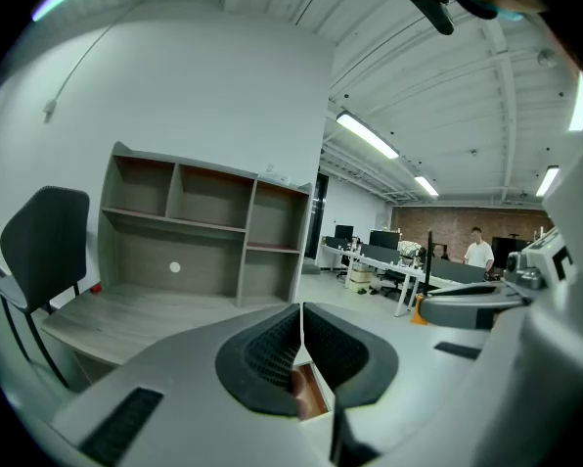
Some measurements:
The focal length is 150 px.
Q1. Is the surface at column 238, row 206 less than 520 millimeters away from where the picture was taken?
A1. No

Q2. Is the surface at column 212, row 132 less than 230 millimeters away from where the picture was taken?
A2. No

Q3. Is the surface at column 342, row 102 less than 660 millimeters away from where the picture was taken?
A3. No

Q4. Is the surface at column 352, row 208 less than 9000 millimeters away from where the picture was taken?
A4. Yes

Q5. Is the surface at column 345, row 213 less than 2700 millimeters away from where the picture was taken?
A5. No

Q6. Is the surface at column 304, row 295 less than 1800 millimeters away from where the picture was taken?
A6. No

